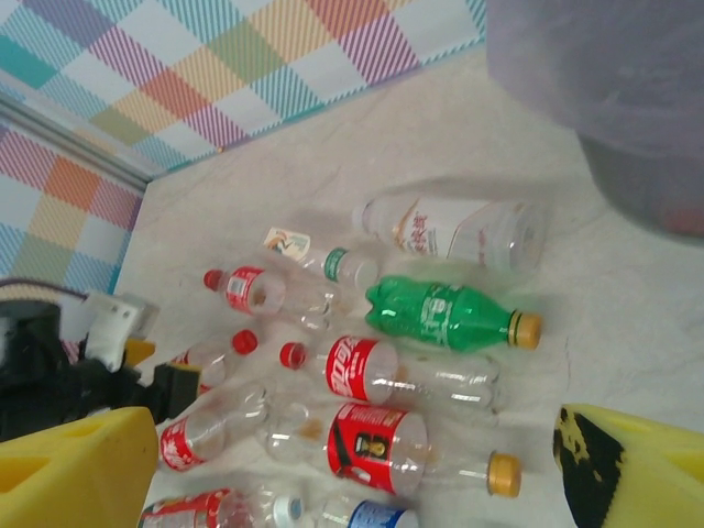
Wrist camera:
### Asked to hand over the right-hand one of the two as seen in the picture, which would you give, the white-capped bottle at pixel [497, 235] or the red cap at pixel [292, 356]?
the white-capped bottle

### If rows were numbered upward starting from the bottom edge, which of the red cap at pixel [292, 356] or the white-capped bottle at pixel [497, 235] would be in a lower-numbered row?
the red cap

### A gripper sweeps horizontally across the image from the left edge to the right edge. Which does it pass first, the red cap at pixel [292, 356] or the white-capped bottle at pixel [497, 235]?
the red cap

